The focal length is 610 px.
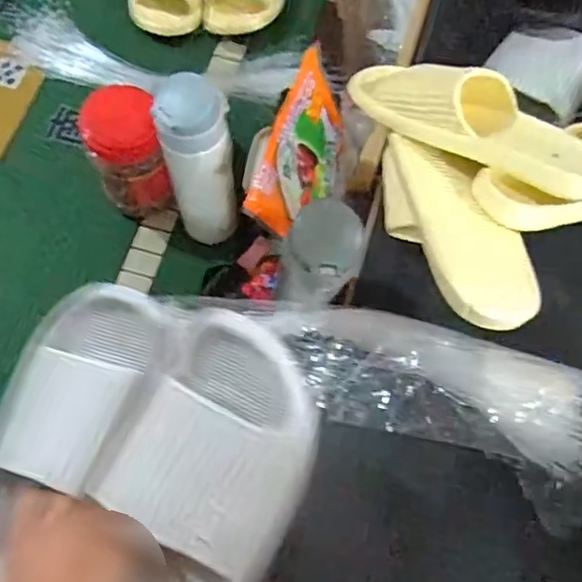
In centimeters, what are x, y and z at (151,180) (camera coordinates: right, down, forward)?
(-16.0, -12.7, 69.4)

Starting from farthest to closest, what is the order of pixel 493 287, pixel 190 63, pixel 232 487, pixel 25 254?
pixel 190 63 > pixel 25 254 > pixel 493 287 > pixel 232 487

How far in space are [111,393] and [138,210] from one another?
0.362m

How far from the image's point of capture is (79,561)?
0.379m

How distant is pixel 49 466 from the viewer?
15.99 inches

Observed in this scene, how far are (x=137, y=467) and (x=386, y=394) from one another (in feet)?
0.800

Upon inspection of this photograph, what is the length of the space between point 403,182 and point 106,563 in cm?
40.5

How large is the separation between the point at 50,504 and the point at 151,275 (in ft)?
1.214

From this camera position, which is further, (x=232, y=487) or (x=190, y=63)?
(x=190, y=63)

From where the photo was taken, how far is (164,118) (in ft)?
1.769

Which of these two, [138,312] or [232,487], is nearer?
[232,487]

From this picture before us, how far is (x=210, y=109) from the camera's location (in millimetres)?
546

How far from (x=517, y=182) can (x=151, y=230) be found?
0.433m

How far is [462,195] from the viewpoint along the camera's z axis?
56.8 centimetres

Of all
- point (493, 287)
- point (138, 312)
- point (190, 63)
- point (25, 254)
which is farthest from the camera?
point (190, 63)

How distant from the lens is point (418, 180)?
57.1cm

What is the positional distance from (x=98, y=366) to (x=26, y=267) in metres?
0.349

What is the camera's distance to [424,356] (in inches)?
21.51

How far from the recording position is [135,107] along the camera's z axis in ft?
2.190

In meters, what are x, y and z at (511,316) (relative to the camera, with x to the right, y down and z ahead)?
(0.176, 0.021, 0.484)

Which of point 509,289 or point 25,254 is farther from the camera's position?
point 25,254

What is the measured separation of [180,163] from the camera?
59.9cm

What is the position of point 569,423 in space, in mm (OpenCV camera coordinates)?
(234, 111, 510)
